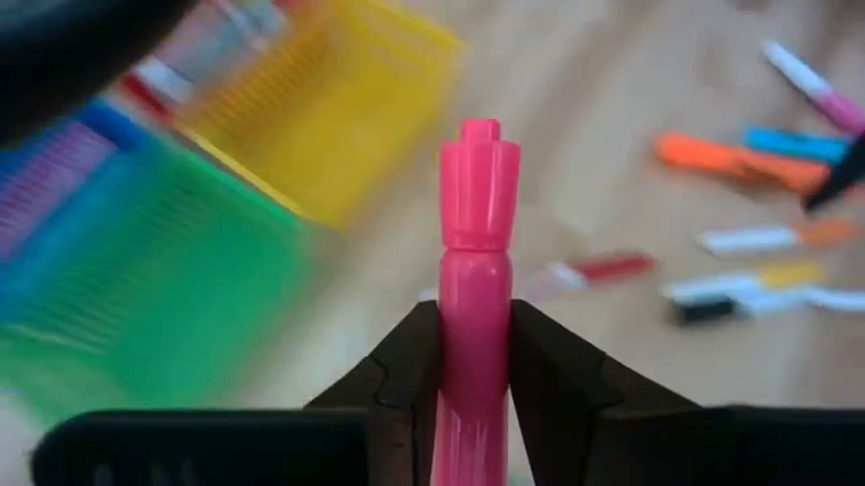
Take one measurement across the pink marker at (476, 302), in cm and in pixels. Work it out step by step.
True span ≈ 1.5 cm
Opposite edges: (438, 301), (510, 303)
Apparent span = √((510 - 438)² + (303 - 301)²) = 72 px
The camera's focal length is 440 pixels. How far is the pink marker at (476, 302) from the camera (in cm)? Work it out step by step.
Distance = focal length × true span / apparent span = 440 × 1.5 / 72 = 9.2 cm
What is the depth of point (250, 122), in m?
0.304
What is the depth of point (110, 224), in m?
0.296
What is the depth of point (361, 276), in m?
0.283
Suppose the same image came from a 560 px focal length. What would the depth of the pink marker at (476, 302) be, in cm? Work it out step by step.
Distance = focal length × true span / apparent span = 560 × 1.5 / 72 = 11.7 cm
